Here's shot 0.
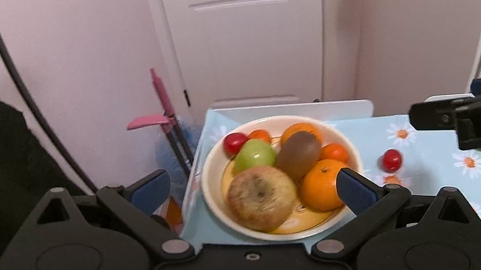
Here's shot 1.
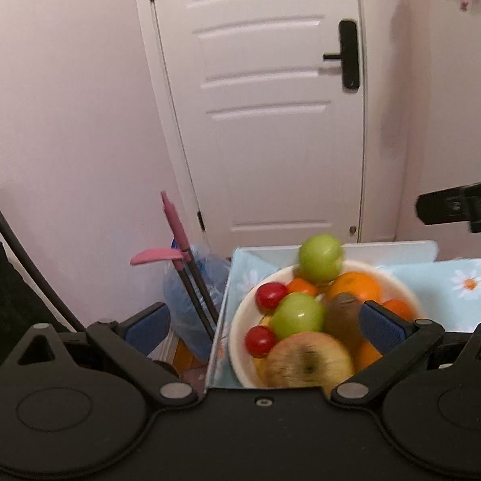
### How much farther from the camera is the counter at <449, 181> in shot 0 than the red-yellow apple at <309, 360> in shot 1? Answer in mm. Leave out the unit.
71

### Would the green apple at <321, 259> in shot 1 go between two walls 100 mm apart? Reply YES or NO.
YES

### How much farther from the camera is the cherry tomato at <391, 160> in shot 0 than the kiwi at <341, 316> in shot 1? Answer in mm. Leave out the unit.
68

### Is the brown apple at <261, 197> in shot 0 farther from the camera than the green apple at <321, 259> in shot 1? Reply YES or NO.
NO

